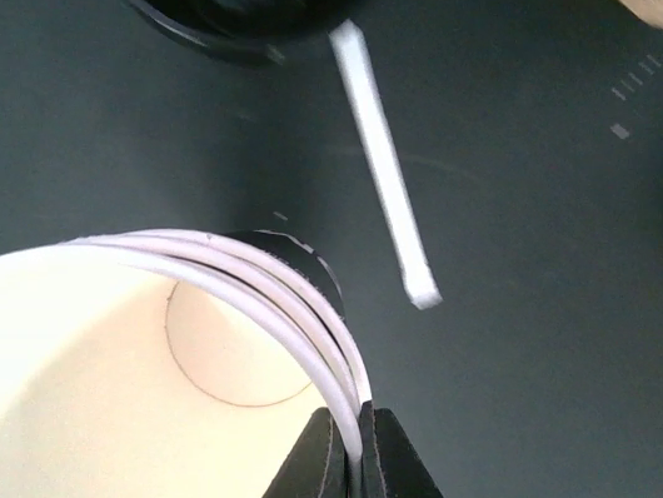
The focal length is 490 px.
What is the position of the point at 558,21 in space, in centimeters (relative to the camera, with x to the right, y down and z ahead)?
(11.9, -11.9, 25.4)

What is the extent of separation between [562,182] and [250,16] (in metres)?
0.186

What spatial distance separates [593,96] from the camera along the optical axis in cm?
26.6

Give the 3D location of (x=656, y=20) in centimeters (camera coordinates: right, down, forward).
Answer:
(14.2, -10.0, 21.0)

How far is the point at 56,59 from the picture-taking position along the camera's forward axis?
22.1 centimetres

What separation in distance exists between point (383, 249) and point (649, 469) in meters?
0.260

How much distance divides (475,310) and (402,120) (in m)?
0.116

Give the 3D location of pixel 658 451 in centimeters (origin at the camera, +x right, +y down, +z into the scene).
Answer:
(23.0, 14.2, 32.9)

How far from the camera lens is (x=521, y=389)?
0.298 meters

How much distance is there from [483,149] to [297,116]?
101mm

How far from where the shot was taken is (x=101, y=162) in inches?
9.16

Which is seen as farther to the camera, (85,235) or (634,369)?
(634,369)

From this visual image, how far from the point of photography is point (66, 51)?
0.221 meters

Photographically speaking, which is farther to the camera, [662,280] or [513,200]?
[662,280]

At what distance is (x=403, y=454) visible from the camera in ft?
0.225

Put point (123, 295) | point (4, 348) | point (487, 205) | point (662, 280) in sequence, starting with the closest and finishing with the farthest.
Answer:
point (4, 348)
point (123, 295)
point (487, 205)
point (662, 280)

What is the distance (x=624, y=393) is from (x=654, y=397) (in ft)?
0.083

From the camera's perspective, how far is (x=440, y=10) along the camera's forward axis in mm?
243

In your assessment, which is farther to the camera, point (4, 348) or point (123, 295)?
point (123, 295)

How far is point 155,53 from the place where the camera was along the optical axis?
227 mm

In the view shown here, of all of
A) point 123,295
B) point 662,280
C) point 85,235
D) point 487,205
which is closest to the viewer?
point 123,295

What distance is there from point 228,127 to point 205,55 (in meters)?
0.033

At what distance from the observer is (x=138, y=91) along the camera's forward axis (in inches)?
9.01
